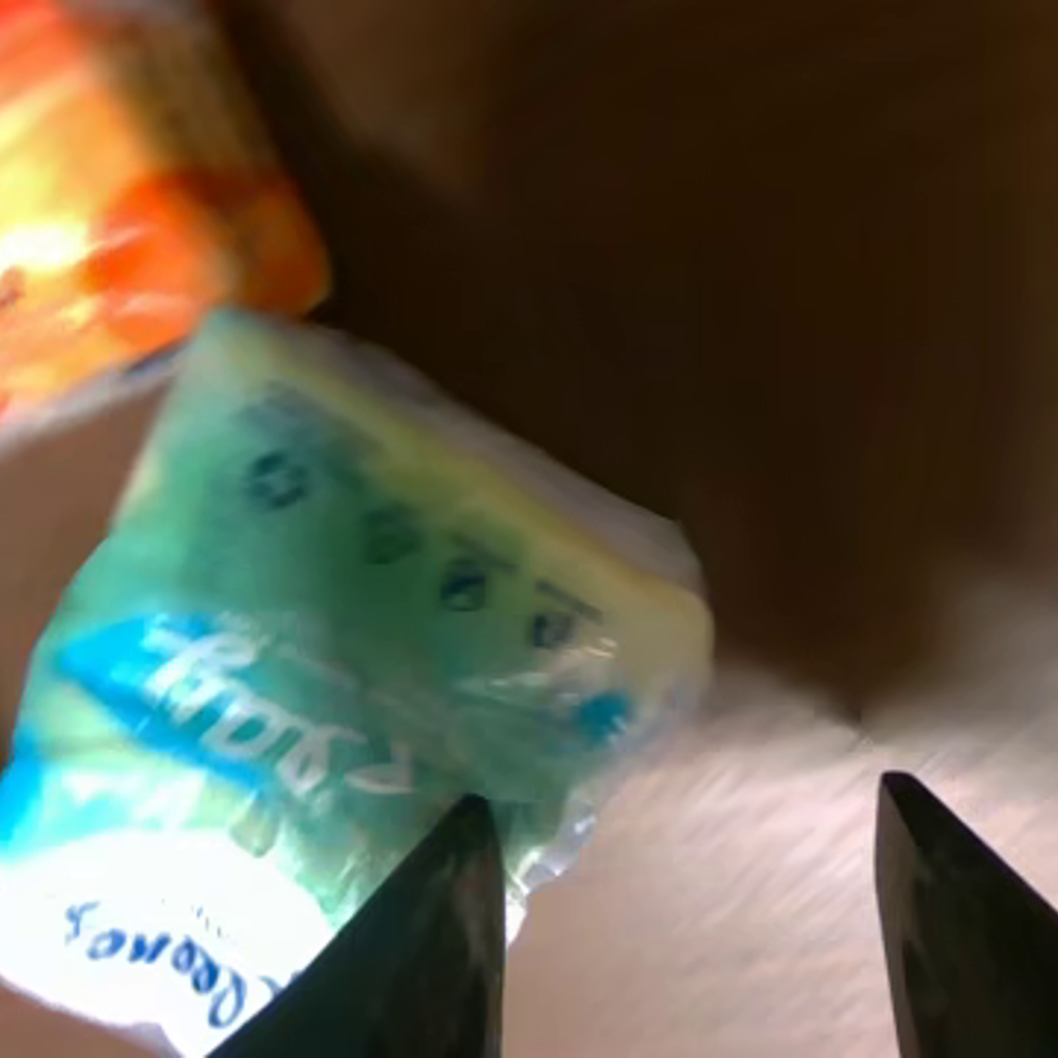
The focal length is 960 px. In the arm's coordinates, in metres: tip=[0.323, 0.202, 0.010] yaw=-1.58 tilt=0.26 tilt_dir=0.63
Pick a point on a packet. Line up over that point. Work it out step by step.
Packet: pixel (383, 627)
Where the gripper would land: (691, 779)
Error right in the image ≈ -0.025 m
Error up in the image ≈ 0.027 m
Image right, in the arm's axes = (cos(yaw), sin(yaw)) = (cos(-1.58), sin(-1.58)) = (-0.009, -1.000)
Image up, in the arm's axes = (-sin(yaw), cos(yaw)) = (1.000, -0.009)
Move = error right × image right + error up × image up = -0.025 × (-0.009, -1.000) + 0.027 × (1.000, -0.009) = (0.027, 0.025) m
Target = tip + move = (0.323, 0.202) + (0.027, 0.025) = (0.350, 0.227) m
Length of the move = √(0.027² + 0.025²) = 0.037 m
Lined up already (within 0.02 m)? 0.037 ≥ 0.02, so no
